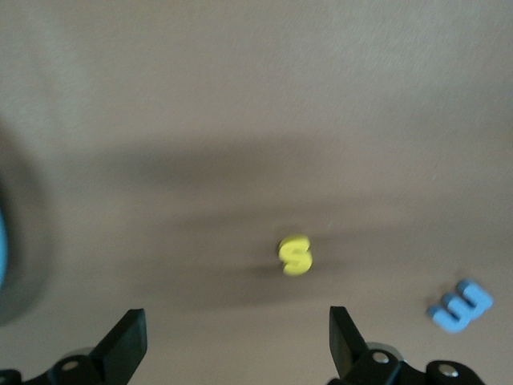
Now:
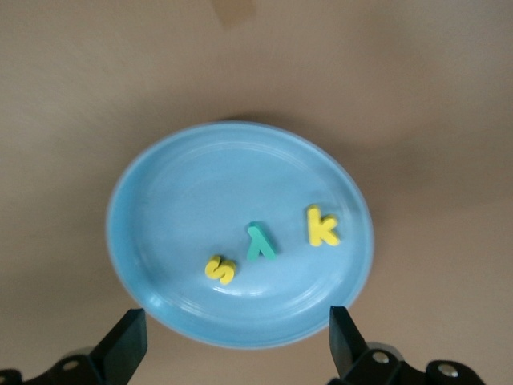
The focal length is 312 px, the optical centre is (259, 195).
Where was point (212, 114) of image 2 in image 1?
out of view
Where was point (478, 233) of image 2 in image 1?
[157, 245]
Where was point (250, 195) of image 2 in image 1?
out of view
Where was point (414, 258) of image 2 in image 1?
[95, 268]
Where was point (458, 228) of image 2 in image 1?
[134, 236]
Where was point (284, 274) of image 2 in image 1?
out of view
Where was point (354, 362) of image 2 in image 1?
on the gripper
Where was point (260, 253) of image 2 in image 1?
out of view
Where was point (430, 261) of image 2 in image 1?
[113, 273]
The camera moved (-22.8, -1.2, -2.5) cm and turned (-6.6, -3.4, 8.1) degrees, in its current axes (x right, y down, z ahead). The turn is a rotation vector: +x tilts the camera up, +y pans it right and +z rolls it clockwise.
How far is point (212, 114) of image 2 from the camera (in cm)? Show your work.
In image 1: out of view, so can't triangulate
Estimated depth ≈ 21.8 cm
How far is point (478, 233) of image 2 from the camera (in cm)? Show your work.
In image 1: (157, 245)
Lens distortion: small
Without the rotation = (157, 245) rotated by (6.6, 3.4, -8.1) degrees = (184, 220)
Disparity in x = 184 - 478 = -294 px
Pixels from centre = 184 - 259 = -75 px
Depth = (focal length · move right - pixels from centre · move ahead) / disparity = (312 · (-22.8) - (-75) · (-2.5)) / (-294) = (-7113.6 - 187.5) / (-294) = -7301.1 / (-294) = 24.8 cm
